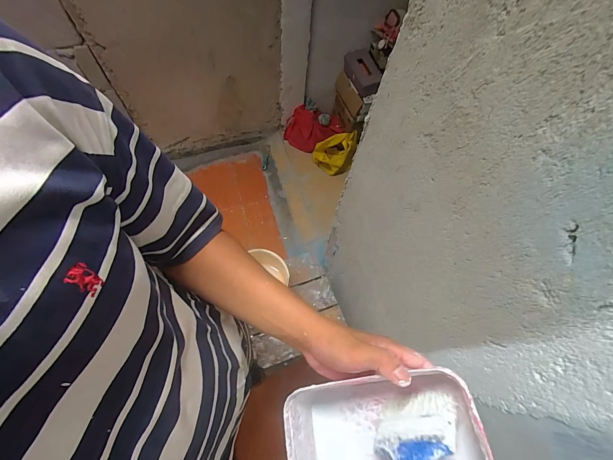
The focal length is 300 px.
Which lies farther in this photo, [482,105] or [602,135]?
[482,105]

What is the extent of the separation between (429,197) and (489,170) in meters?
0.153

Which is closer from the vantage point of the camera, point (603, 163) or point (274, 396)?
point (603, 163)

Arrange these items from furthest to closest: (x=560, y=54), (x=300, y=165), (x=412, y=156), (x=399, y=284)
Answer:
(x=300, y=165) → (x=399, y=284) → (x=412, y=156) → (x=560, y=54)

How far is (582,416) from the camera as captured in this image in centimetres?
38.8

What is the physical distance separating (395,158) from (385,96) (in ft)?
0.435

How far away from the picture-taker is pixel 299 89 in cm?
165.1

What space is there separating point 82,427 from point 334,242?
3.558 feet

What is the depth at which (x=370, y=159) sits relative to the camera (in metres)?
0.787

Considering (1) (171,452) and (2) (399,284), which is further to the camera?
(2) (399,284)

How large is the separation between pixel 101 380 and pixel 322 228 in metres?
1.377

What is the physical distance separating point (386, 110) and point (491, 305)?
0.436 m

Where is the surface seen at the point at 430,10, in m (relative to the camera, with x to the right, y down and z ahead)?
(0.197, -0.348, 0.473)

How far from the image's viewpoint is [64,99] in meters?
0.205

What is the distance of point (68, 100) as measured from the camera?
0.683ft

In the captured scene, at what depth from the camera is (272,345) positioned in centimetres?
89.3

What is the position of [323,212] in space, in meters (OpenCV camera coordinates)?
(0.095, -0.094, 1.612)

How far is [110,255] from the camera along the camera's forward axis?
0.213 m

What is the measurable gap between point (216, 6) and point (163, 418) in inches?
62.87

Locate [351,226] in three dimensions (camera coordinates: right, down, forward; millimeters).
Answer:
(160, -13, 1047)

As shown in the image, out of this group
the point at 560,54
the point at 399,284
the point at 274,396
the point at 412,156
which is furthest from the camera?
the point at 274,396

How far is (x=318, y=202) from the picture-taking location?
1.647 m

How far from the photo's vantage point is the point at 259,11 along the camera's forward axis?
4.068ft
